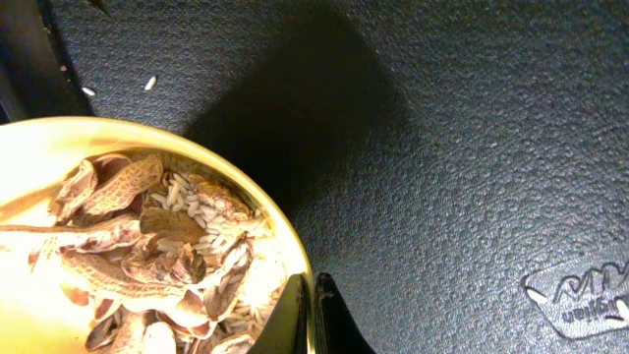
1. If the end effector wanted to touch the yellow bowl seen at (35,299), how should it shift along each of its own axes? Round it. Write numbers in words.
ten centimetres left, one centimetre down, one centimetre forward
